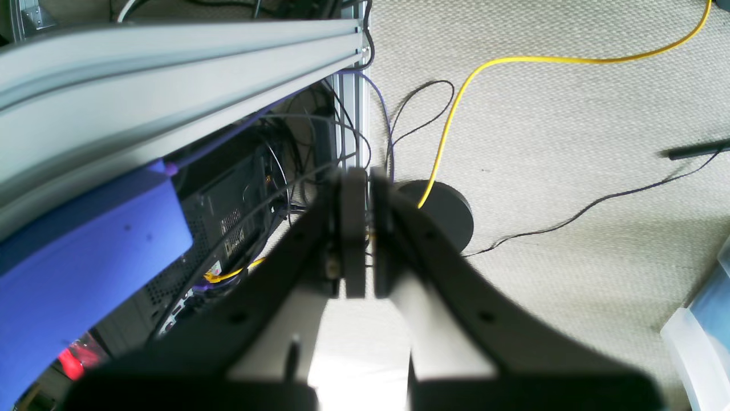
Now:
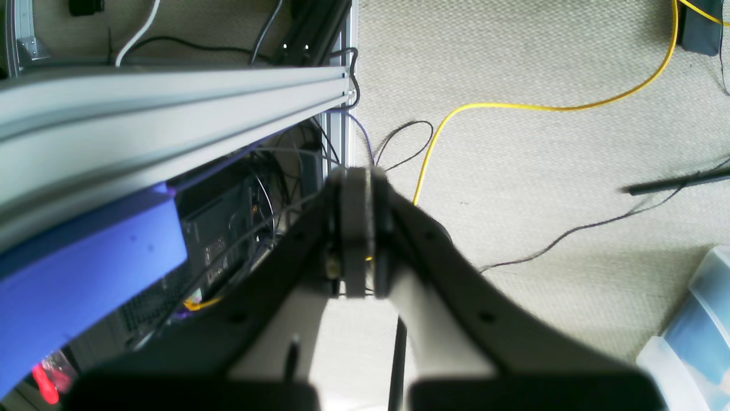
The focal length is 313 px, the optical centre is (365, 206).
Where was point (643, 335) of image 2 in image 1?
[669, 307]
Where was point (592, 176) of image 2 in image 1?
[629, 139]
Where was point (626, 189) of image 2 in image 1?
[665, 153]
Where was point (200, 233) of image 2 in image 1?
[214, 206]
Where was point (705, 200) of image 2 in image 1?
out of view
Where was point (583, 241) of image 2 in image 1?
[614, 209]
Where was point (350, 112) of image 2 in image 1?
[364, 72]
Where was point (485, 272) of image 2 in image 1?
[504, 244]
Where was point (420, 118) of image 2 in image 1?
[440, 77]
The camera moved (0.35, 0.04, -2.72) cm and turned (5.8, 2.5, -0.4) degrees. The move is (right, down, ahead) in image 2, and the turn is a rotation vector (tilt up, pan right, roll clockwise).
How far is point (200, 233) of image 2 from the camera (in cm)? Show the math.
Same point in image 1: (214, 206)
Lens distortion: small
Without the rotation = (214, 206) rotated by (-5.8, -2.5, 0.4) degrees = (196, 237)
Shift in x = 196 - 200 = -4 px, too small to triangulate
Estimated depth: about 51.5 cm
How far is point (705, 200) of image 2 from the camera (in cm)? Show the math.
Same point in image 1: out of view, so can't triangulate
Estimated depth: about 62.2 cm
